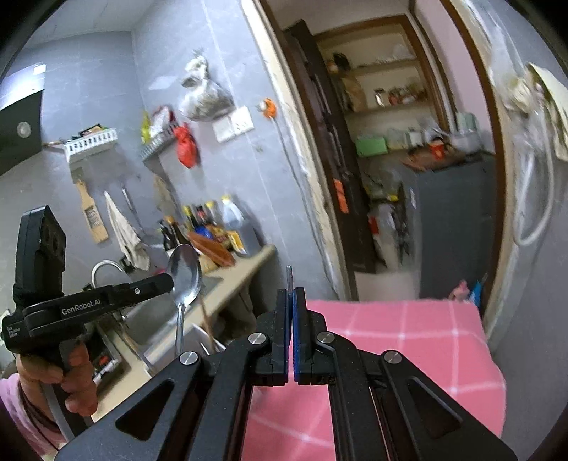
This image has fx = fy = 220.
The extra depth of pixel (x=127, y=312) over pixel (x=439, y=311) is 382mm.
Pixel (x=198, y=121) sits 695mm from the camera.
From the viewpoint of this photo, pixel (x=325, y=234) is 784mm away.
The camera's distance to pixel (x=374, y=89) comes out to 1431mm.
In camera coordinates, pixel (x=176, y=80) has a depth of 697mm.
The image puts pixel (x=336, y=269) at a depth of 836mm.
